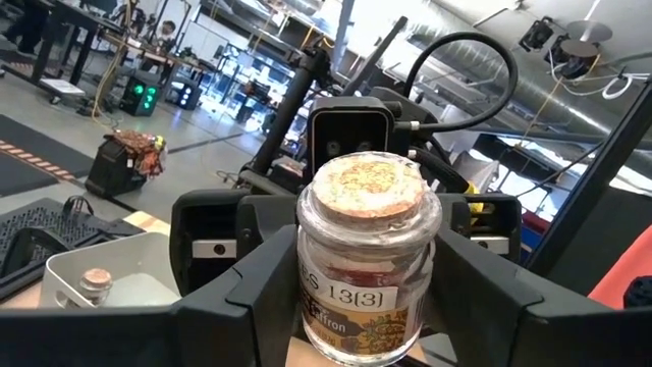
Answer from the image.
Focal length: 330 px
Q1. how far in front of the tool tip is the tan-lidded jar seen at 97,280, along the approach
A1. about 25.5 centimeters

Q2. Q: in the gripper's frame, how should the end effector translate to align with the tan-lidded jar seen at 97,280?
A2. 30.8 centimeters left and 20.1 centimeters down

